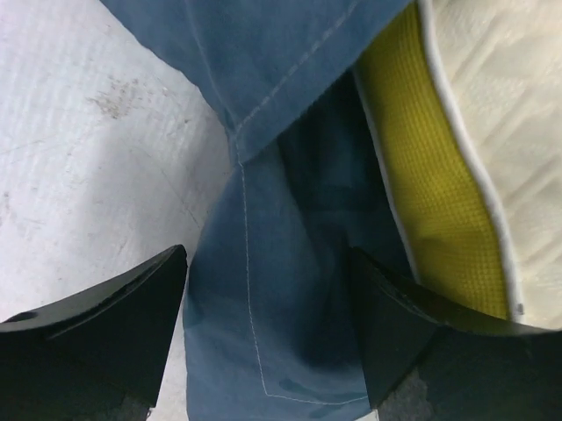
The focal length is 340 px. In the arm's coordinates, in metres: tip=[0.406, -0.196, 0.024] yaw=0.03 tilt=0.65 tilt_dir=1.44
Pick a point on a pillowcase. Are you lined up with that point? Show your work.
Pillowcase: at (263, 289)
Spot straight below the gripper: (268, 252)
Error right in the picture ~ -0.003 m
Error up in the picture ~ -0.004 m
Picture right, in the arm's axes = (cos(yaw), sin(yaw)) = (cos(0.03), sin(0.03)) = (1.000, 0.030)
Picture up, in the arm's axes = (-sin(yaw), cos(yaw)) = (-0.030, 1.000)
Move = error right * picture right + error up * picture up = -0.003 * (1.000, 0.030) + (-0.004) * (-0.030, 1.000) = (-0.003, -0.004) m
Goal = tip + move = (0.406, -0.196) + (-0.003, -0.004) = (0.403, -0.200) m
Distance to move = sqrt((-0.003)**2 + (-0.004)**2) = 0.005 m
Lined up (within 0.02 m)? 0.005 < 0.02, so yes
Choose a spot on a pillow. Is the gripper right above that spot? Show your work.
Pillow: at (430, 175)
Spot straight below the gripper: (268, 252)
Error right in the picture ~ 0.040 m
Error up in the picture ~ 0.041 m
Picture right, in the arm's axes = (cos(yaw), sin(yaw)) = (cos(0.03), sin(0.03)) = (1.000, 0.030)
Picture up, in the arm's axes = (-sin(yaw), cos(yaw)) = (-0.030, 1.000)
Move = error right * picture right + error up * picture up = 0.040 * (1.000, 0.030) + 0.041 * (-0.030, 1.000) = (0.039, 0.042) m
Goal = tip + move = (0.406, -0.196) + (0.039, 0.042) = (0.445, -0.154) m
Distance to move = sqrt(0.039**2 + 0.042**2) = 0.057 m
Lined up (within 0.02 m)? 0.057 >= 0.02, so no
